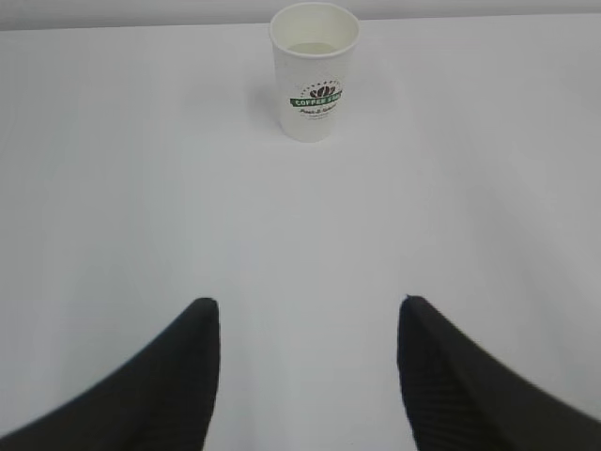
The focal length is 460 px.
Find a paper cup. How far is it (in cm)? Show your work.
Location: (315, 73)
Edges: (274, 61), (344, 80)
Apparent size = sqrt((344 - 274)^2 + (80 - 61)^2) = 73 px
Physical size ≈ 7.1 cm
Depth = focal length * physical size / apparent size = 460 * 7.1 / 73 = 44.7 cm
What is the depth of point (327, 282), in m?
0.40
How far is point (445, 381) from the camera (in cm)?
8.6
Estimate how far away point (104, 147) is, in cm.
47.7
